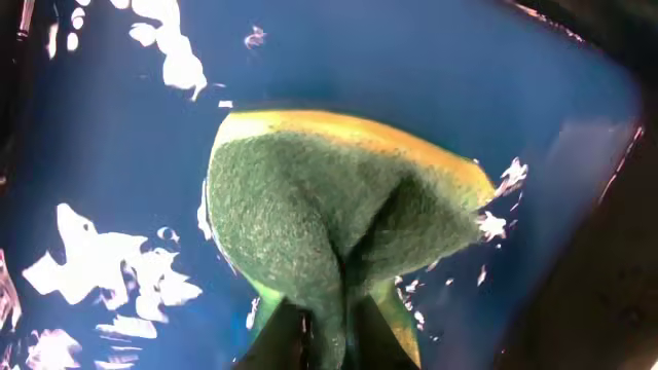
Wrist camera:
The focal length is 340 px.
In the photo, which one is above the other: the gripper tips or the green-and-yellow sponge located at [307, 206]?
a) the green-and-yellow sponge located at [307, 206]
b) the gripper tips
a
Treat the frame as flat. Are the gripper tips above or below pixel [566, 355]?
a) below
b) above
b
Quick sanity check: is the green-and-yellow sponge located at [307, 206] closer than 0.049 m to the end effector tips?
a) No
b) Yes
b
